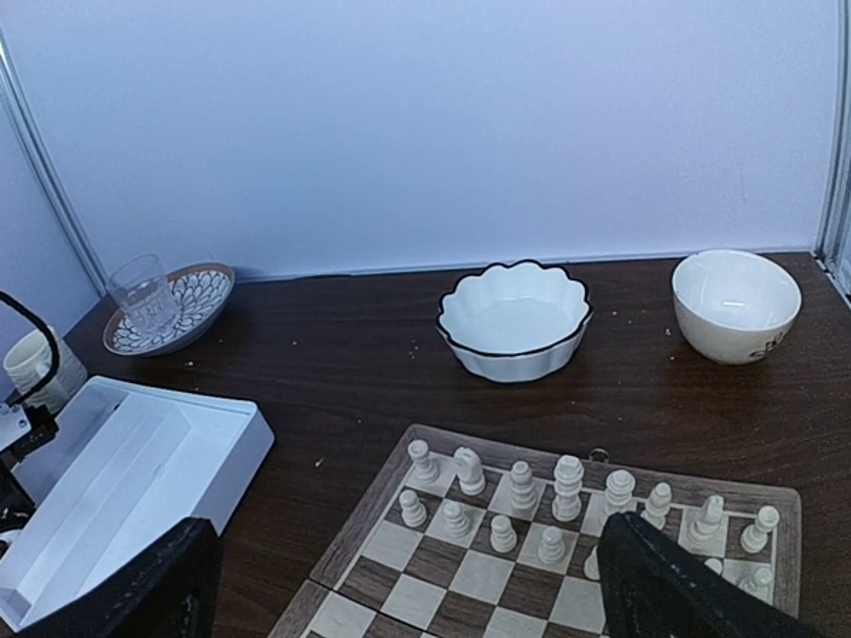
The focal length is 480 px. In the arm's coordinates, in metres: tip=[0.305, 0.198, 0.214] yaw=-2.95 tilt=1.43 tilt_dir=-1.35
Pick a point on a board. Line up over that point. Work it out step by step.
Board: at (390, 580)
Going straight down, the gripper lands: below the picture
Gap right in the picture ≈ -0.056 m
Gap up in the picture ≈ 0.076 m
Picture right, in the arm's axes = (cos(yaw), sin(yaw)) = (cos(-2.95), sin(-2.95)) = (-0.982, -0.190)
Picture up, in the arm's axes = (-sin(yaw), cos(yaw)) = (0.190, -0.982)
Move = gap right × picture right + gap up × picture up = -0.056 × (-0.982, -0.190) + 0.076 × (0.190, -0.982) = (0.069, -0.064) m
New position = tip + move = (0.305, 0.198) + (0.069, -0.064) = (0.374, 0.134) m
Length of the move = √(0.069² + (-0.064)²) = 0.094 m
Lined up before moving (within 0.02 m)? 0.094 ≥ 0.02, so no
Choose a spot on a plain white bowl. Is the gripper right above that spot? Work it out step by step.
Plain white bowl: at (735, 299)
Going straight down, the gripper lands: below the picture
Gap right in the picture ≈ 0.268 m
Gap up in the picture ≈ 0.265 m
Picture right, in the arm's axes = (cos(yaw), sin(yaw)) = (cos(-2.95), sin(-2.95)) = (-0.982, -0.190)
Picture up, in the arm's axes = (-sin(yaw), cos(yaw)) = (0.190, -0.982)
Move = gap right × picture right + gap up × picture up = 0.268 × (-0.982, -0.190) + 0.265 × (0.190, -0.982) = (-0.213, -0.311) m
New position = tip + move = (0.305, 0.198) + (-0.213, -0.311) = (0.092, -0.113) m
Length of the move = √((-0.213)² + (-0.311)²) = 0.377 m
Lined up (within 0.02 m)? 0.377 ≥ 0.02, so no
